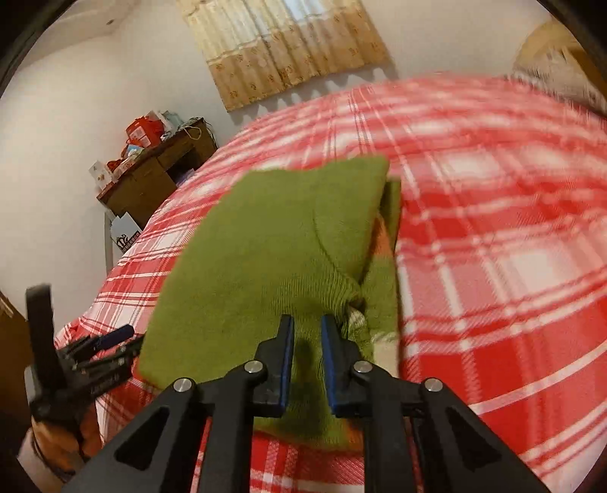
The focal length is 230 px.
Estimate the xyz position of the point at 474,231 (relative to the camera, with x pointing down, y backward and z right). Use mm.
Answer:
(-26, -163, 147)

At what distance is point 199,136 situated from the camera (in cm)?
183.5

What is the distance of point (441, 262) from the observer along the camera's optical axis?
158 millimetres

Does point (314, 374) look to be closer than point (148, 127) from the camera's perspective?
Yes

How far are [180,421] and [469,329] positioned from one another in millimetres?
155

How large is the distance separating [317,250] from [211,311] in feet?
0.294

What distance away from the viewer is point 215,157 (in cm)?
72.9

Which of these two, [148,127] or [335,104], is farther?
[148,127]

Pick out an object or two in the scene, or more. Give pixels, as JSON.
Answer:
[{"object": "green sweater", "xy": [265, 246]}]

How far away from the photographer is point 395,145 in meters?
0.316

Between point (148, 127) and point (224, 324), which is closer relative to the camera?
point (224, 324)

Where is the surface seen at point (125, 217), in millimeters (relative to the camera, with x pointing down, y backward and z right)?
(-346, -1419, -1428)

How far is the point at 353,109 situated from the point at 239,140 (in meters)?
0.471

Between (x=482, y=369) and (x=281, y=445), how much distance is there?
0.418 feet

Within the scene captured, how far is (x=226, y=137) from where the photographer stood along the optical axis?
2053mm

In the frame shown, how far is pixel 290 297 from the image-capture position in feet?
0.460

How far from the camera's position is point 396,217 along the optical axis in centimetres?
19.1

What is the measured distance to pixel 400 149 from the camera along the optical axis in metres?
0.301
